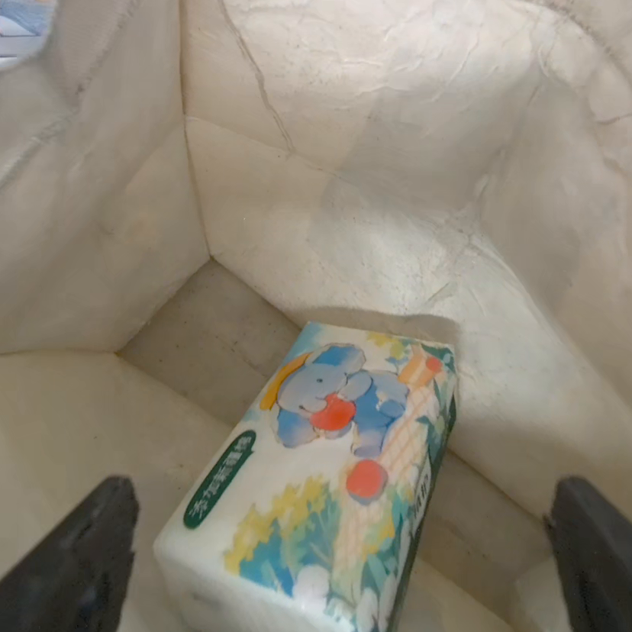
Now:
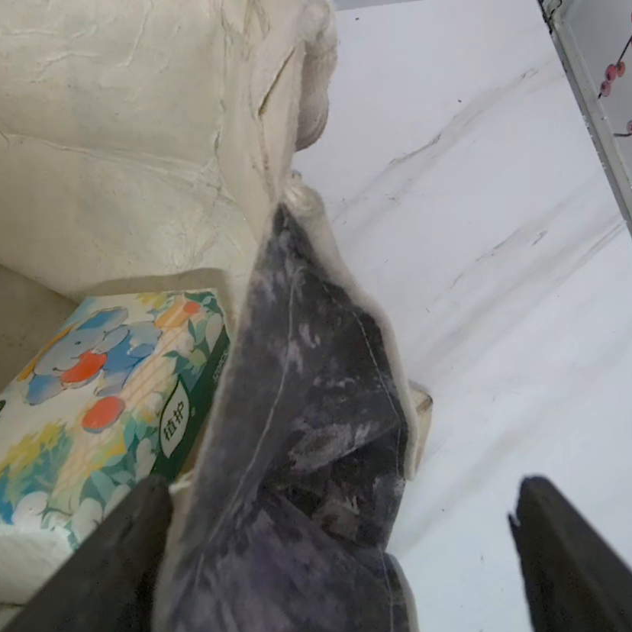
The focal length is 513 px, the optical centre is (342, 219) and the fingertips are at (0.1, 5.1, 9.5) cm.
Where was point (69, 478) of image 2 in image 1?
[346, 558]
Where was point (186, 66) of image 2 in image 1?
[486, 108]
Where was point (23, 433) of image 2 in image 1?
[284, 481]
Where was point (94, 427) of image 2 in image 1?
[360, 496]
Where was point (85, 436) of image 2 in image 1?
[353, 506]
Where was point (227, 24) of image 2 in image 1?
[547, 70]
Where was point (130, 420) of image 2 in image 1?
[395, 497]
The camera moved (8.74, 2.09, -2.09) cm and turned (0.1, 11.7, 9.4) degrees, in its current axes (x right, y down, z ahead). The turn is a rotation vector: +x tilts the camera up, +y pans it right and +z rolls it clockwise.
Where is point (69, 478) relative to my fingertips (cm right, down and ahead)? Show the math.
Same point in image 1: (346, 558)
Lens distortion: small
Without the rotation = (346, 558) rotated by (-0.1, -11.7, -9.4) degrees = (297, 565)
Parallax in x = 297 - 69 = 228 px
Pixels from centre = 297 - 342 = -45 px
Depth = (focal length * move right - pixels from centre * move ahead) / parallax = (513 * 8.74 - (-45) * (-2.09)) / 228 = (4483.62 - 94.05) / 228 = 4389.57 / 228 = 19.3 cm
Right of the camera ~ -10.3 cm
Down from the camera ~ 9.1 cm
Offset = (right, down, depth) - fingertips = (-10.3, 9.1, 19.3) - (0.1, 5.1, 9.5) = (-10.4, 4.0, 9.8) cm
Is that point where the fingertips would close? no
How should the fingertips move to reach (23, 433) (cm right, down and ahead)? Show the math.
Same point in image 1: (284, 481)
Lens distortion: small
Without the rotation = (284, 481) rotated by (-0.1, -11.7, -9.4) degrees = (221, 507)
Parallax in x = 221 - 23 = 198 px
Pixels from centre = 221 - 342 = -121 px
Depth = (focal length * move right - pixels from centre * move ahead) / parallax = (513 * 8.74 - (-121) * (-2.09)) / 198 = (4483.62 - 252.89) / 198 = 4230.73 / 198 = 21.4 cm
Right of the camera ~ -13.3 cm
Down from the camera ~ 8.3 cm
Offset = (right, down, depth) - fingertips = (-13.3, 8.3, 21.4) - (0.1, 5.1, 9.5) = (-13.4, 3.2, 11.9) cm
Is that point where the fingertips would close? no
